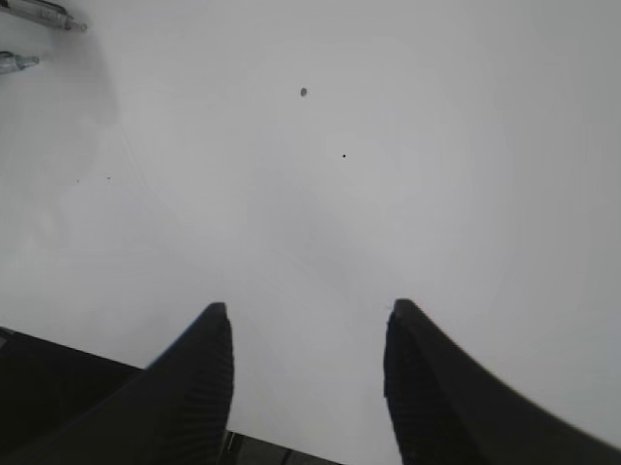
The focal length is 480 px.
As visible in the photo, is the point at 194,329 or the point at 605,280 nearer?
the point at 194,329

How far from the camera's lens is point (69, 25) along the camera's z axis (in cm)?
35.2

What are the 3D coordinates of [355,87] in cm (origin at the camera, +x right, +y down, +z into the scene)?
(3.5, -11.3, 36.9)

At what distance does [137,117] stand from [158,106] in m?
0.018

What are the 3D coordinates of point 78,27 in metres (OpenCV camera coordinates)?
(-0.172, -0.152, 0.353)

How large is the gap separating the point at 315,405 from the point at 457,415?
1.020 ft

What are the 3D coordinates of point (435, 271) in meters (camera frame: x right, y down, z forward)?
(0.097, 0.030, 0.371)

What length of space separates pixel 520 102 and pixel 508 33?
0.056 meters

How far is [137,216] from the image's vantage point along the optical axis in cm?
35.8

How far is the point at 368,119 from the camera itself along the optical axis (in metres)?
0.369

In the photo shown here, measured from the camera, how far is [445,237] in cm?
37.2

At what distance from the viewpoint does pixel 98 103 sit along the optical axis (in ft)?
1.170

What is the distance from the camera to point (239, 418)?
361 millimetres

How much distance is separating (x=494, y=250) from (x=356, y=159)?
12.8 centimetres

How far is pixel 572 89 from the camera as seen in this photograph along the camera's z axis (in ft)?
1.244

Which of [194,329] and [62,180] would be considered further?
[62,180]

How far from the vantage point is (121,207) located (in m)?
0.357

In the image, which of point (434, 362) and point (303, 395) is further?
point (303, 395)

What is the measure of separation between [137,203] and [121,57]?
0.111 meters

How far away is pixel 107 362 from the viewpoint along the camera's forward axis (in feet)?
1.172

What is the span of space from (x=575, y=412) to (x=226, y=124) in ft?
1.142
